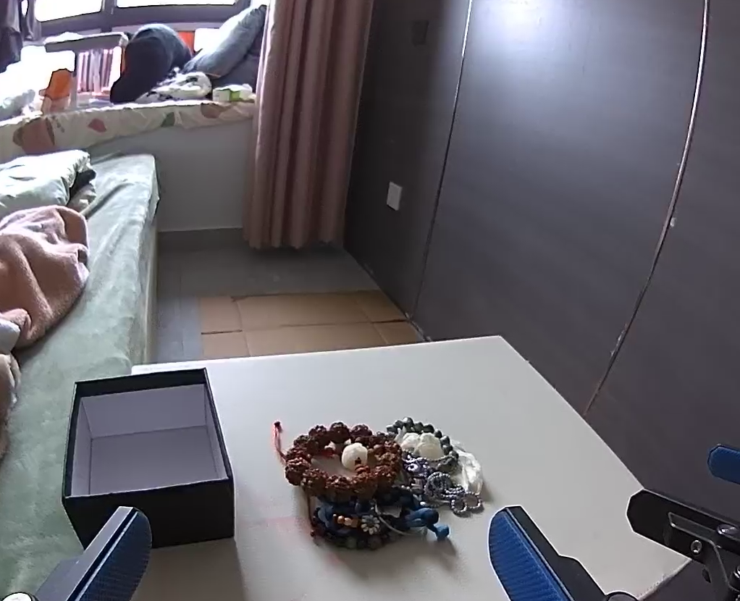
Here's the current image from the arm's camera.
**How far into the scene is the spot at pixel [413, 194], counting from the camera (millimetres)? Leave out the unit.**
1461

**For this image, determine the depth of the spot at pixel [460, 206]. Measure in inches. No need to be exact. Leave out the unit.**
48

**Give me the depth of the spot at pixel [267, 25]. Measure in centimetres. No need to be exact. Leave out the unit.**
142

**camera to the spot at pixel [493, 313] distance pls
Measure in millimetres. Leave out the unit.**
1105

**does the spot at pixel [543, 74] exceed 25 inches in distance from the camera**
yes

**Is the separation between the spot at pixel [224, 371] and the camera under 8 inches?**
no

